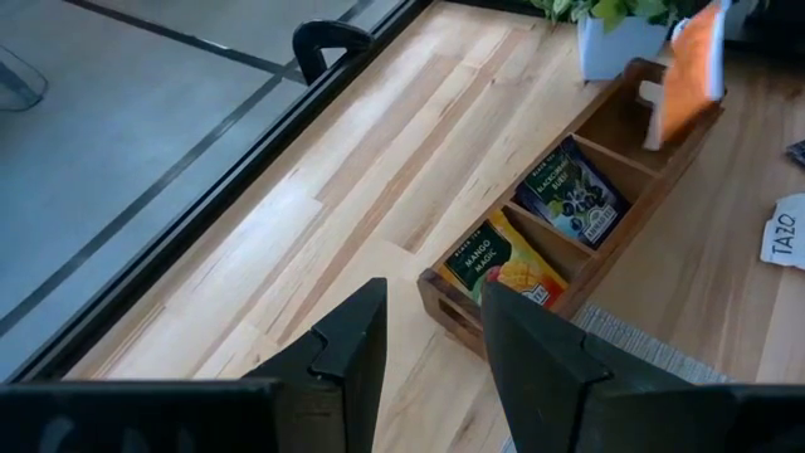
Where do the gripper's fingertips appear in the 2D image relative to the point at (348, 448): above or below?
In the 2D image, the gripper's fingertips are above the point at (348, 448).
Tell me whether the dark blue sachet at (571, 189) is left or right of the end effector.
For the dark blue sachet at (571, 189), it's right.
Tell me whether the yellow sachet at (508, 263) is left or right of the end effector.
For the yellow sachet at (508, 263), it's right.
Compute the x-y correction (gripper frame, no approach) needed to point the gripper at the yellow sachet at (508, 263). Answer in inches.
It's 2 in to the right and 2 in down.
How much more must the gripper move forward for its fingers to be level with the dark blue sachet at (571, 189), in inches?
7 in.
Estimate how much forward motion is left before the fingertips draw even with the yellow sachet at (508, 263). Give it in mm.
143 mm ahead.
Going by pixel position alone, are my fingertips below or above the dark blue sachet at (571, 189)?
The fingertips appear below the dark blue sachet at (571, 189) in the frame.
